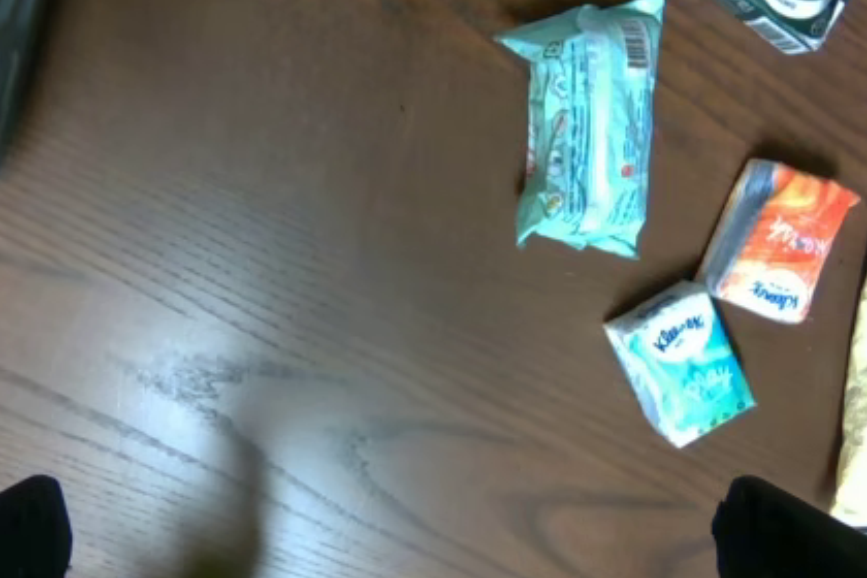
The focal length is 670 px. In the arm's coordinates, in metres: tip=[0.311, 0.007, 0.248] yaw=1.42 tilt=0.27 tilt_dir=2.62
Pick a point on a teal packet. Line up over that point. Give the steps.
Teal packet: at (591, 48)
Where the gripper would land: (336, 245)
Offset right in the image: about 0.113 m
Offset up in the image: about 0.095 m
Image right, in the arm's axes = (cos(yaw), sin(yaw)) = (cos(1.42), sin(1.42)) = (0.150, 0.989)
Image up, in the arm's axes = (-sin(yaw), cos(yaw)) = (-0.989, 0.150)
Move = offset right * image right + offset up * image up = 0.113 * (0.150, 0.989) + 0.095 * (-0.989, 0.150) = (-0.077, 0.126) m
New position = tip + move = (0.311, 0.007) + (-0.077, 0.126) = (0.234, 0.133) m
Length of the move = sqrt((-0.077)^2 + 0.126^2) = 0.148 m
Lined up before moving (within 0.02 m)? 0.148 >= 0.02, so no
